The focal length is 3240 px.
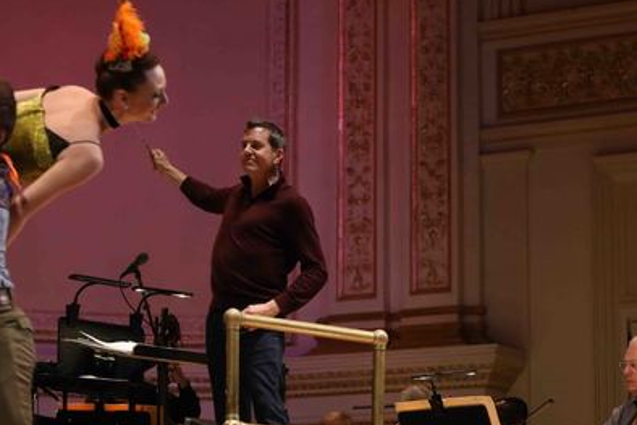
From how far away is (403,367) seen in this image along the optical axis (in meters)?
19.2

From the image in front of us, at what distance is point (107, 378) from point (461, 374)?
549 cm

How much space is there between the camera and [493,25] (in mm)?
20143

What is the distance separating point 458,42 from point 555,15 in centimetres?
72

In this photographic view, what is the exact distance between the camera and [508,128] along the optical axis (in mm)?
19946

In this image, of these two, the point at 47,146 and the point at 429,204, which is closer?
the point at 47,146

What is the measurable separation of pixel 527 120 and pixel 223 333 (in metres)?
8.58

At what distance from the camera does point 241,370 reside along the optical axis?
37.4 feet

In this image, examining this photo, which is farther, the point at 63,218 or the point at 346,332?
the point at 63,218

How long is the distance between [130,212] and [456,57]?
2365 mm

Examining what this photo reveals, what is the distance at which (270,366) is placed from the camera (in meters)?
11.4

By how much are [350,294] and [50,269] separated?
190 cm

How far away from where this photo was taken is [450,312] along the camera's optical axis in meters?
19.4

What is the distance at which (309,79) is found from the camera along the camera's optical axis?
825 inches

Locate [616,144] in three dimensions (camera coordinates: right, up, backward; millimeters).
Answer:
(1790, 408, -19472)

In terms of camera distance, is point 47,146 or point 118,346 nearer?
point 47,146

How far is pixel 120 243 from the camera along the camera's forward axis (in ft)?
67.9

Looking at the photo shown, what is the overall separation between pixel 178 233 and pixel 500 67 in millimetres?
2372

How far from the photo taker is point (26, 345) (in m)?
8.07

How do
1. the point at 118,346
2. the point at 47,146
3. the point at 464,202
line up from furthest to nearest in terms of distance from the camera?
the point at 464,202 → the point at 118,346 → the point at 47,146

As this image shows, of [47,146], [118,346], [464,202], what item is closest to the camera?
[47,146]

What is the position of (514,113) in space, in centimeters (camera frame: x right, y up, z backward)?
(121, 61, -2000)

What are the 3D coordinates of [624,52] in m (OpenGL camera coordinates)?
(1.84, 0.96, -19.49)
